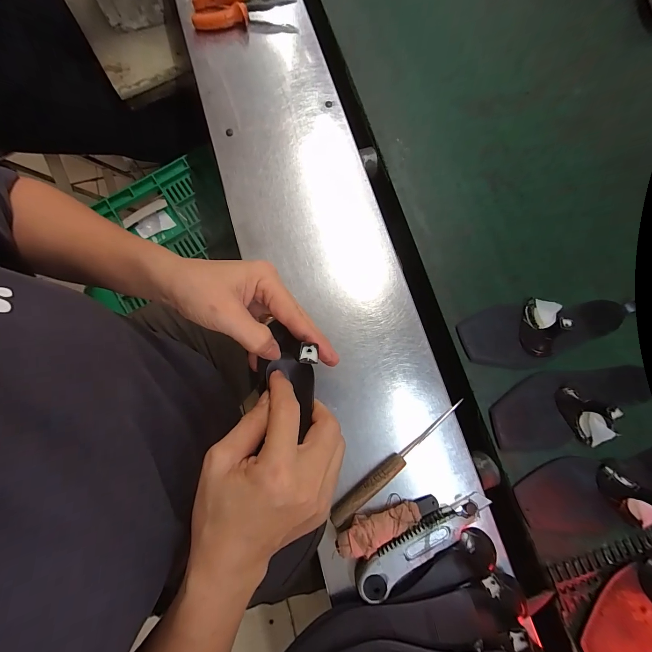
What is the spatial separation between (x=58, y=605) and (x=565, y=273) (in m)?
0.585

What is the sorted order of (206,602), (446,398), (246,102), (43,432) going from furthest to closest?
(246,102) > (446,398) > (206,602) > (43,432)

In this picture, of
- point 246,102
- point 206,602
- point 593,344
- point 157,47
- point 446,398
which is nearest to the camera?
point 206,602

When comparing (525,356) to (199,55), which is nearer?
(525,356)

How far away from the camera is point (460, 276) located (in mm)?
419

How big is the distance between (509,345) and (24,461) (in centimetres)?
46.4

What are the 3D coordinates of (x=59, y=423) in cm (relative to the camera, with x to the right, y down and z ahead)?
(-14.8, 5.4, 16.6)

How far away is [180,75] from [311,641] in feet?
3.091

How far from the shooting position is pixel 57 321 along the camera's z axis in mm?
188

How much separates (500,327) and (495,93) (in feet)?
1.305

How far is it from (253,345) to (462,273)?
12.93 inches

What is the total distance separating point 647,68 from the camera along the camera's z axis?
0.492m

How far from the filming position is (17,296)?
6.94 inches

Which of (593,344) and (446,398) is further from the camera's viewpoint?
(593,344)

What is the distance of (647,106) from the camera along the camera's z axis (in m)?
0.478

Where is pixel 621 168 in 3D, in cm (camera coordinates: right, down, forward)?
(45.7, -24.3, 46.1)

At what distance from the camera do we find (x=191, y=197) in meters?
0.653

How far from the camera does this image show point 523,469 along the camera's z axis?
36.0 centimetres

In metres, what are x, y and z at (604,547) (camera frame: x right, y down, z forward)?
(0.323, 0.258, 0.346)

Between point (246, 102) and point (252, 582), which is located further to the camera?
point (246, 102)

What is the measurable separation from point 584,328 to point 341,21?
0.771 metres

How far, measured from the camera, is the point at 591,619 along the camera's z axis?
0.327m

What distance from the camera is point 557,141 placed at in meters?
0.471
